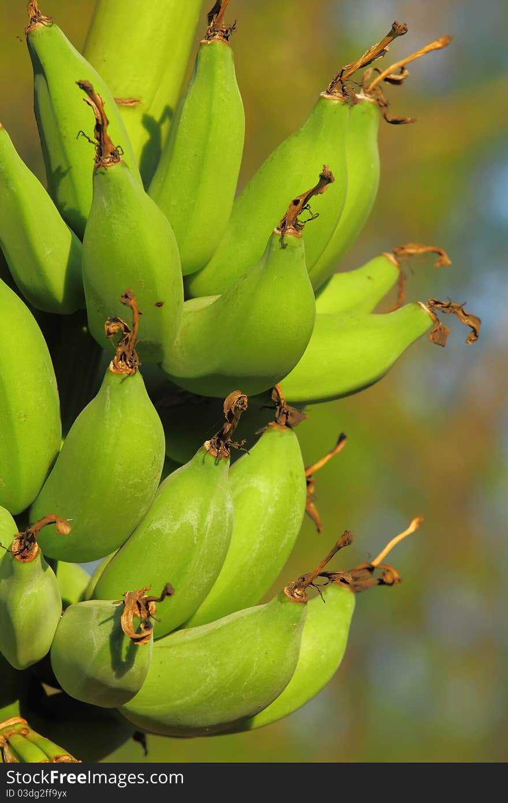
Could you figure out which of the green banana at [129, 249] and the dried brown flower remnant at [368, 569] is farther away?
=> the dried brown flower remnant
Please estimate how far the dried brown flower remnant at [368, 569] lies from the green banana at [129, 249]. Give it in centimeters.
=> 19.5 cm
Pixel [362, 355] is how far from the camera? Give it in centimeters.
=> 57.3 cm
how far apart pixel [107, 238] and pixel [281, 282]
Give it in centimeters.
=> 6.7 cm
From the camera, how far is pixel [221, 662]? Give it in centimeters.
=> 51.2 cm
What's the depth to pixel [107, 238]? Give it in centimeters.
=> 50.5 cm
does pixel [281, 282] exceed 90 cm in distance from the camera
(Y/N)
=> N
How far is pixel [362, 355] from pixel [221, 662]? Give it in centimeters.
=> 14.6 cm
